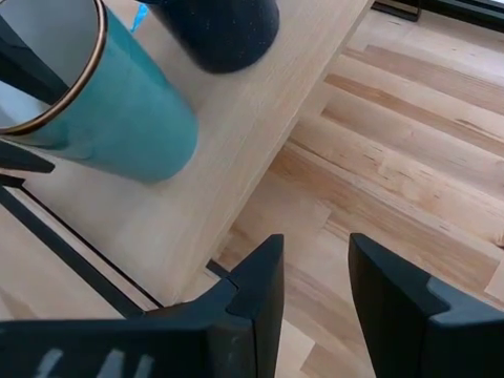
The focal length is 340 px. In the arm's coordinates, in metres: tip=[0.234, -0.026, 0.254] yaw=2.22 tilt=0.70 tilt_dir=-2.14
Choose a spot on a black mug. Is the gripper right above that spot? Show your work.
Black mug: at (224, 32)
Going straight down, the gripper lands at: (370, 277)
Gap right in the picture ≈ -0.079 m
Gap up in the picture ≈ 0.163 m
Picture right, in the arm's axes = (cos(yaw), sin(yaw)) = (cos(2.22), sin(2.22)) = (-0.605, 0.797)
Picture up, in the arm's axes = (-sin(yaw), cos(yaw)) = (-0.797, -0.605)
Move = gap right × picture right + gap up × picture up = -0.079 × (-0.605, 0.797) + 0.163 × (-0.797, -0.605) = (-0.082, -0.162) m
New position = tip + move = (0.234, -0.026) + (-0.082, -0.162) = (0.152, -0.188) m
Distance to move = √((-0.082)² + (-0.162)²) = 0.182 m
Lined up (within 0.02 m)? 0.182 ≥ 0.02, so no
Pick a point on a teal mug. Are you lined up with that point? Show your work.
Teal mug: at (130, 122)
Going straight down, the gripper lands at: (370, 277)
Gap right in the picture ≈ -0.121 m
Gap up in the picture ≈ 0.083 m
Picture right, in the arm's axes = (cos(yaw), sin(yaw)) = (cos(2.22), sin(2.22)) = (-0.605, 0.797)
Picture up, in the arm's axes = (-sin(yaw), cos(yaw)) = (-0.797, -0.605)
Move = gap right × picture right + gap up × picture up = -0.121 × (-0.605, 0.797) + 0.083 × (-0.797, -0.605) = (0.007, -0.147) m
New position = tip + move = (0.234, -0.026) + (0.007, -0.147) = (0.241, -0.173) m
Distance to move = √(0.007² + (-0.147)²) = 0.147 m
Lined up (within 0.02 m)? 0.147 ≥ 0.02, so no
